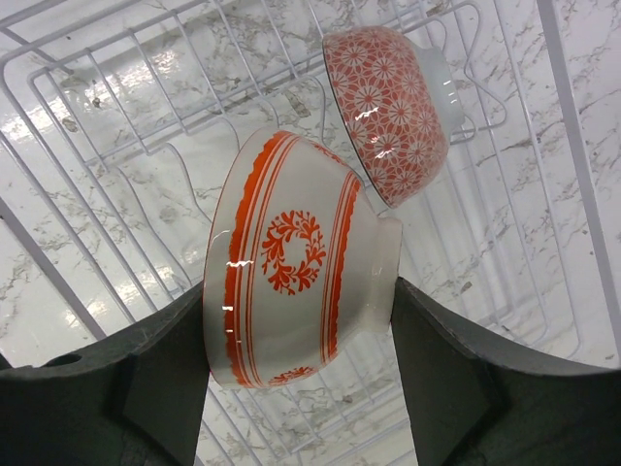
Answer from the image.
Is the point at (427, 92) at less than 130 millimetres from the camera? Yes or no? No
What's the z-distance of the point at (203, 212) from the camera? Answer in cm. 30.6 centimetres
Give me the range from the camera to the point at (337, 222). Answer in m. 0.129 metres
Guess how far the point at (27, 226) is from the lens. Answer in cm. 28.1 centimetres
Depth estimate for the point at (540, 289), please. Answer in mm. 397 millimetres
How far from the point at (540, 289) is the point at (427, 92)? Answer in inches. 11.9 inches
